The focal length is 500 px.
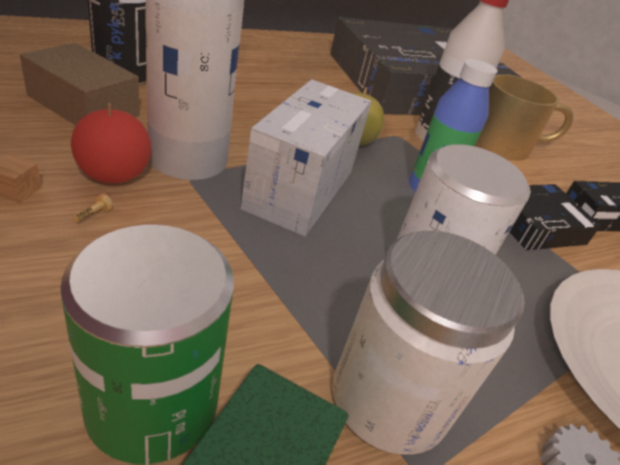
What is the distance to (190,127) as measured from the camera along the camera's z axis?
0.43 metres

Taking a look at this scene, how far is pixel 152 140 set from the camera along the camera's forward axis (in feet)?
1.49

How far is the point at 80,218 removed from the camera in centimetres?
39.0

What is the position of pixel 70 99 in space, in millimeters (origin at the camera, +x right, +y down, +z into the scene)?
(-231, -128, 483)

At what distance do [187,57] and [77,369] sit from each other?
0.846 feet

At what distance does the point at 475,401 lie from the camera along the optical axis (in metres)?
0.34

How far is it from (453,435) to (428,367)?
10.3 centimetres

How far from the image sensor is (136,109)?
0.53 meters

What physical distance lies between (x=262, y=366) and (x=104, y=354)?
0.356 ft

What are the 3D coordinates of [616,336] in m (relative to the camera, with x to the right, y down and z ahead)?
(0.250, 0.085, 0.408)

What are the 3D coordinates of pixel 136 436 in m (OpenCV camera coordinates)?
(-0.084, 0.099, 0.243)

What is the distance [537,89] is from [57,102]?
55.8 centimetres

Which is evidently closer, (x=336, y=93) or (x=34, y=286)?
(x=34, y=286)

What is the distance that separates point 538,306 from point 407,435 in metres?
0.21

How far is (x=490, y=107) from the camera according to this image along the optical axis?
23.96 inches

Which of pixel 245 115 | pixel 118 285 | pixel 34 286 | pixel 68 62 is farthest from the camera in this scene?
pixel 245 115

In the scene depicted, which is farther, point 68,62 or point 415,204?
point 68,62

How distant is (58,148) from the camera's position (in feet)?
1.53

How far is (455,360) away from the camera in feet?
0.77

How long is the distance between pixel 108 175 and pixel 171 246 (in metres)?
0.21

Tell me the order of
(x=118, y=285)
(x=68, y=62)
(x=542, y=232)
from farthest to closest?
(x=68, y=62) → (x=542, y=232) → (x=118, y=285)

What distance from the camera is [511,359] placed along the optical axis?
1.223 feet
